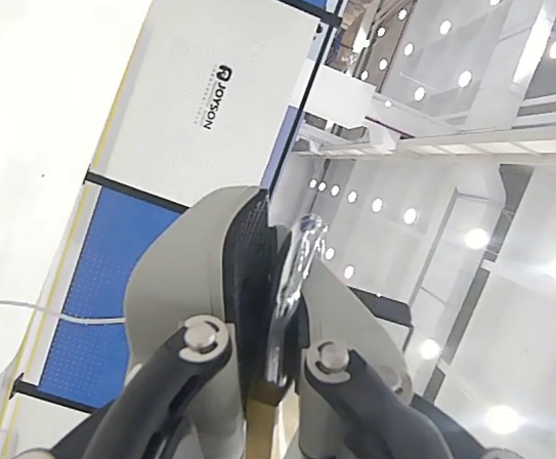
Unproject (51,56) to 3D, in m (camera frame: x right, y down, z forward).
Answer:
(-0.173, -0.132, 0.372)

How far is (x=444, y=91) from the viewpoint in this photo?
8.76 meters

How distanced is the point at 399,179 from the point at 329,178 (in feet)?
4.27

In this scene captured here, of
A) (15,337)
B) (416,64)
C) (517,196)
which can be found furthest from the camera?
(416,64)

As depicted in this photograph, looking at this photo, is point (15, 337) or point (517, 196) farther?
point (517, 196)

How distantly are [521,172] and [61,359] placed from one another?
7477 millimetres

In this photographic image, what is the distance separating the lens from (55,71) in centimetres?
39.0

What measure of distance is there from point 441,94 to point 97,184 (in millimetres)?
7331

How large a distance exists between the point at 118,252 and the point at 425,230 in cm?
685.4

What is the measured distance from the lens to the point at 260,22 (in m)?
3.02

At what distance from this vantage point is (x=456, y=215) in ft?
27.76

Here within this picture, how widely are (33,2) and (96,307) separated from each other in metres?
3.16

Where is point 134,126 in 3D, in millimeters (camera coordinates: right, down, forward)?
(-910, -653, 3110)

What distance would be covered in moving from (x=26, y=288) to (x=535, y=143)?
7919 millimetres

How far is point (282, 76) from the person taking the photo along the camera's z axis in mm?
3079

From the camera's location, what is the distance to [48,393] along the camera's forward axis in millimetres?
3358

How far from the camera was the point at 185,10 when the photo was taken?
9.793 ft

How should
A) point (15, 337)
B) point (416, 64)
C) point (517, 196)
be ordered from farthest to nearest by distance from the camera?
point (416, 64) → point (517, 196) → point (15, 337)

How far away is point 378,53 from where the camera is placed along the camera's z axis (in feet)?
29.69

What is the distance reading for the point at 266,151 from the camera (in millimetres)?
3161

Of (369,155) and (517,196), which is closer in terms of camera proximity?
(517,196)

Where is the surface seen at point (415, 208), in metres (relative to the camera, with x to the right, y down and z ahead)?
(2.508, -0.383, 8.941)

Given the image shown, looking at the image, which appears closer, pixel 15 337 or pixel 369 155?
pixel 15 337
